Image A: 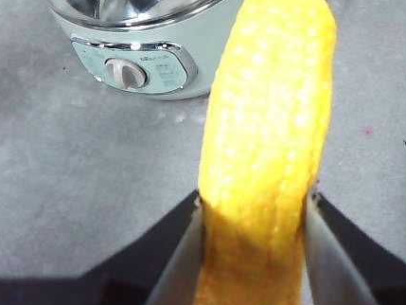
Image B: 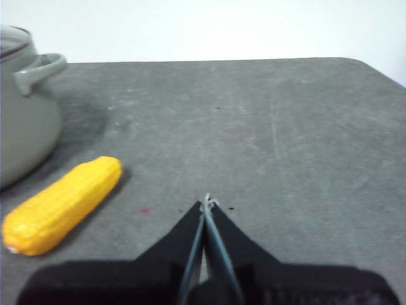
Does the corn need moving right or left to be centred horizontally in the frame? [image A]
left
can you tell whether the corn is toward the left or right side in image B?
left
